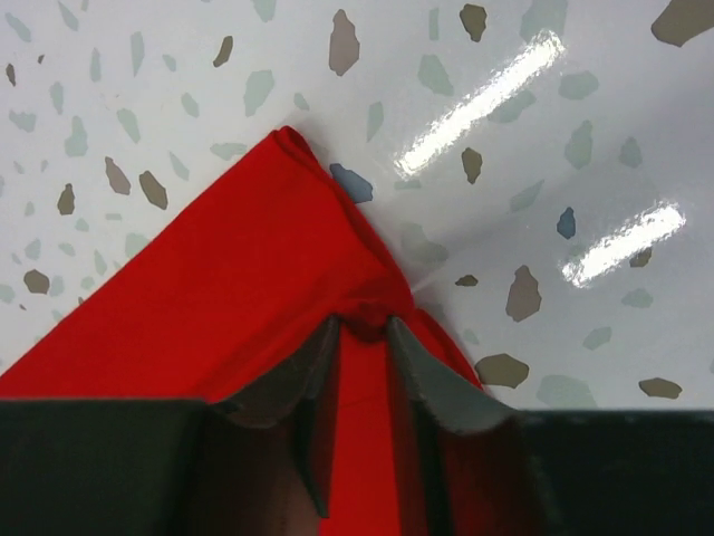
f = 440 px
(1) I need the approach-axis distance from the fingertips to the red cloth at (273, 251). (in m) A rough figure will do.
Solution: 0.05 m.
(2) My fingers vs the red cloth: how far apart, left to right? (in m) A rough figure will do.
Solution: 0.04 m left.
